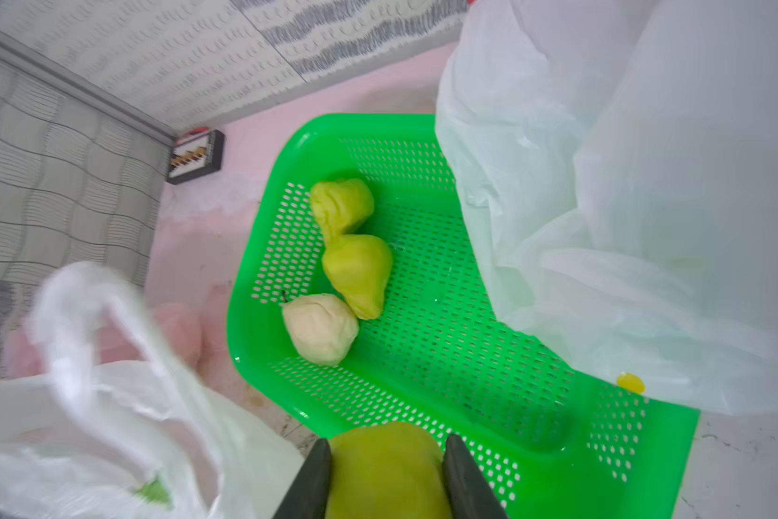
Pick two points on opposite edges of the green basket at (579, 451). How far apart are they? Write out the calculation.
Actual span ≈ 37.5 cm
Edges: (260, 208), (688, 454)
Apparent span = √((688 − 260)² + (454 − 208)²) = 494 px
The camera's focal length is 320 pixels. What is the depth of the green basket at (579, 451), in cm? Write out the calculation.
Distance = focal length × actual span / apparent span = 320 × 37.5 / 494 = 24.3 cm
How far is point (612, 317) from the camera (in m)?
0.17
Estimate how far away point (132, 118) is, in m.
0.63
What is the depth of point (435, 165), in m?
0.30
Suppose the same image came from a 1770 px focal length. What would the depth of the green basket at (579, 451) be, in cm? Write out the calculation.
Distance = focal length × actual span / apparent span = 1770 × 37.5 / 494 = 134.4 cm
